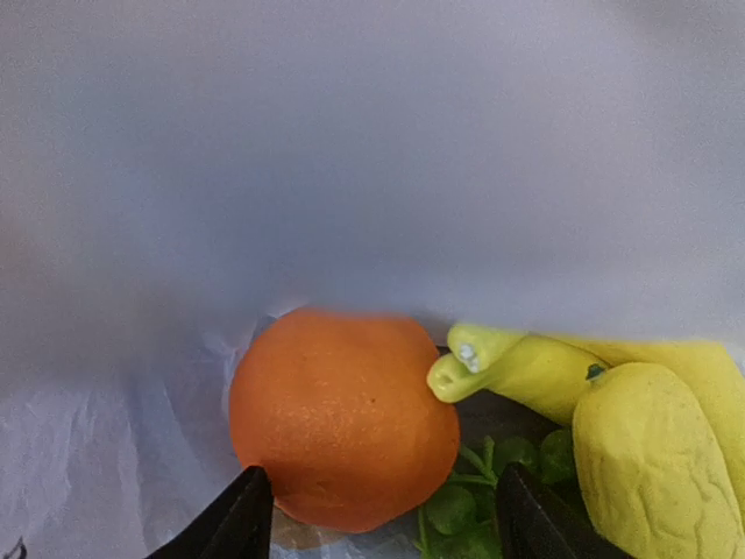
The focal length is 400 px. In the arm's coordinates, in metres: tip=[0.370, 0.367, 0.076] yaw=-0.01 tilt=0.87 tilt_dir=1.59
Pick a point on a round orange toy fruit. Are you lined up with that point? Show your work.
Round orange toy fruit: pixel (338, 414)
Spot straight below the gripper: (384, 488)
Error right in the image ~ -0.010 m
Error up in the image ~ 0.020 m
Image right, in the arm's axes = (cos(yaw), sin(yaw)) = (cos(-0.01), sin(-0.01)) = (1.000, -0.010)
Image up, in the arm's axes = (-sin(yaw), cos(yaw)) = (0.010, 1.000)
Move = error right * image right + error up * image up = -0.010 * (1.000, -0.010) + 0.020 * (0.010, 1.000) = (-0.010, 0.020) m
New position = tip + move = (0.370, 0.367) + (-0.010, 0.020) = (0.360, 0.387) m
Distance to move = sqrt((-0.010)**2 + 0.020**2) = 0.022 m
Lined up (within 0.02 m)? 0.022 >= 0.02, so no
